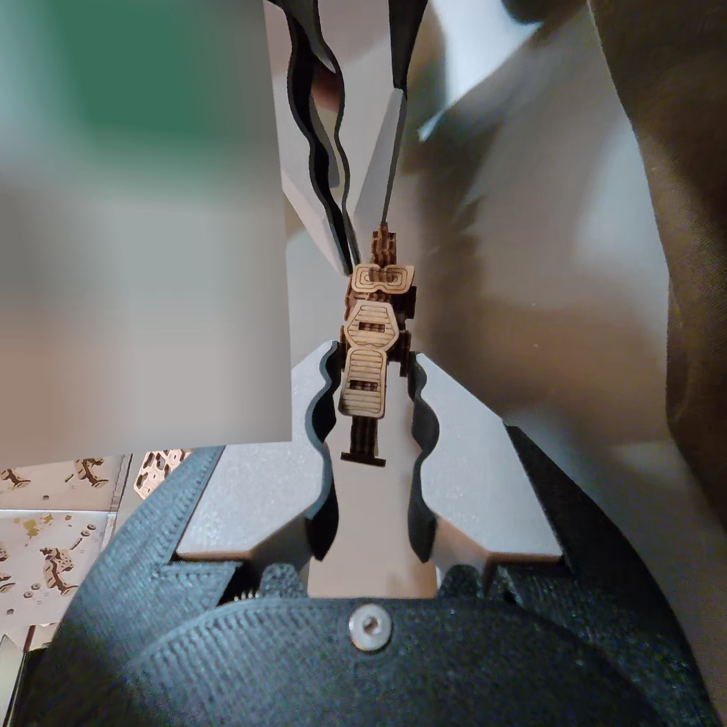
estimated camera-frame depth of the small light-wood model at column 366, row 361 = 12 centimeters
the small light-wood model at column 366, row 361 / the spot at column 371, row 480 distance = 7 centimeters
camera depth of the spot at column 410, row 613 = 5 centimeters
